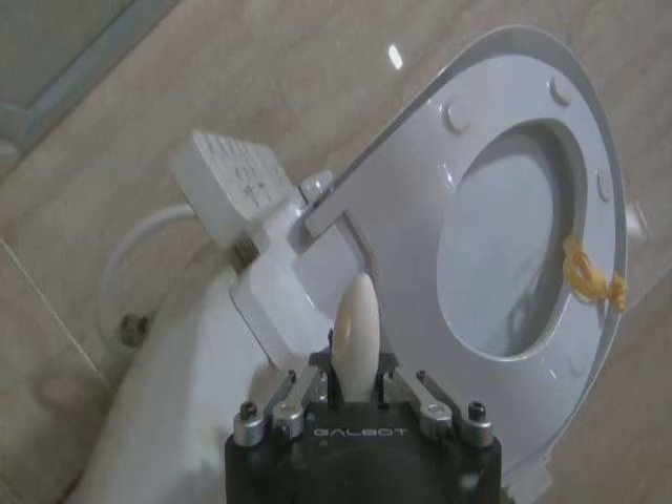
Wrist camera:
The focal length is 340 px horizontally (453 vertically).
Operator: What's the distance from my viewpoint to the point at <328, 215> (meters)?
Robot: Looks like 0.428 m.
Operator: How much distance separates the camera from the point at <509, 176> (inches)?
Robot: I'd estimate 19.8 in.
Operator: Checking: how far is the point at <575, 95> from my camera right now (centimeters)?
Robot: Looks like 50.9 cm.
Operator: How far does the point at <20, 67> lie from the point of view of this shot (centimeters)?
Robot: 54.3 cm, roughly.
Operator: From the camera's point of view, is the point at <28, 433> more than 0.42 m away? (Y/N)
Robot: Y
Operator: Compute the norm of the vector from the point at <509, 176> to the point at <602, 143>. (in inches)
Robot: Best guess: 6.6 in.
